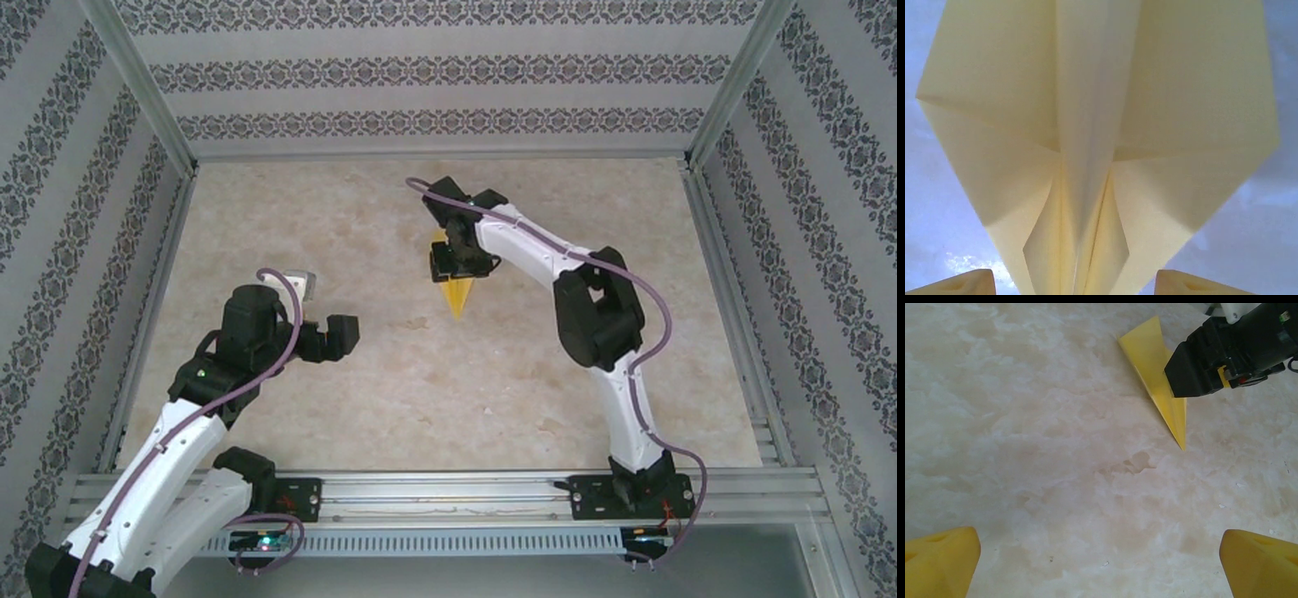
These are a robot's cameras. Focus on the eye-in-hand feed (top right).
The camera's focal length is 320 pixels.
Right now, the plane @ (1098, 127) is 5 centimeters from the gripper tips.
